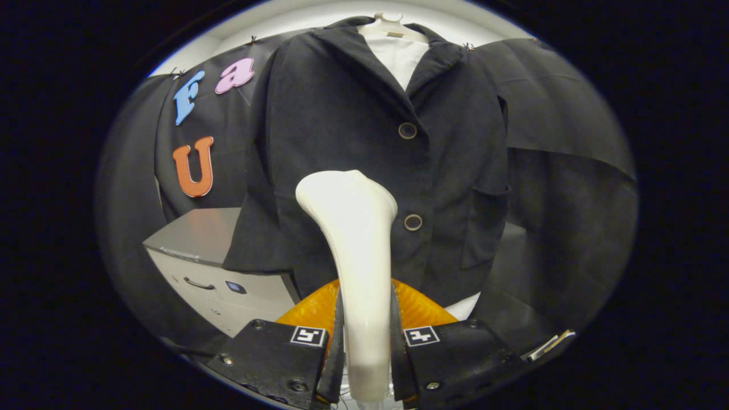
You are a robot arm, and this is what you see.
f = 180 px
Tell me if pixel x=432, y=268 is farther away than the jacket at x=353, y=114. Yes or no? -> Yes
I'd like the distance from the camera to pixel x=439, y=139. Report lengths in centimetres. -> 21.0 centimetres
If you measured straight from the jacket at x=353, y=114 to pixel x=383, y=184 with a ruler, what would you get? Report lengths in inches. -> 4.0 inches
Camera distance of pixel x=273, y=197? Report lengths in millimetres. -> 269 millimetres
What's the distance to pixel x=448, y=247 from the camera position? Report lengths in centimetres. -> 24.9 centimetres
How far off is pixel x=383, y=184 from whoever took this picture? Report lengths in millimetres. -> 208 millimetres
